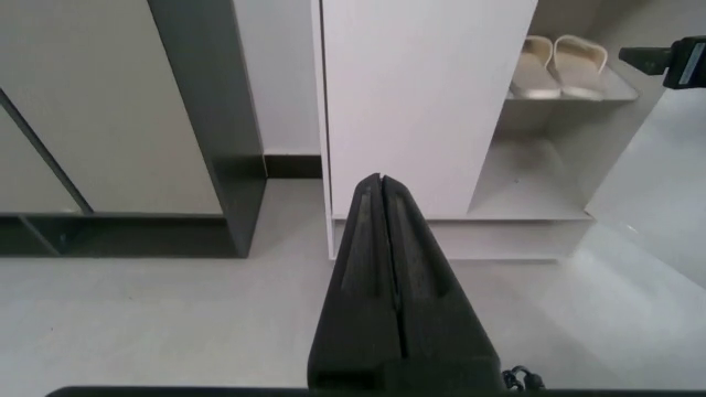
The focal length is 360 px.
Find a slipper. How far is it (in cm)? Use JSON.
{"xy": [579, 54], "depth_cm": 56.0}
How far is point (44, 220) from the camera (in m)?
0.65
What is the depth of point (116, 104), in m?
0.46
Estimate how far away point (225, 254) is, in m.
0.70
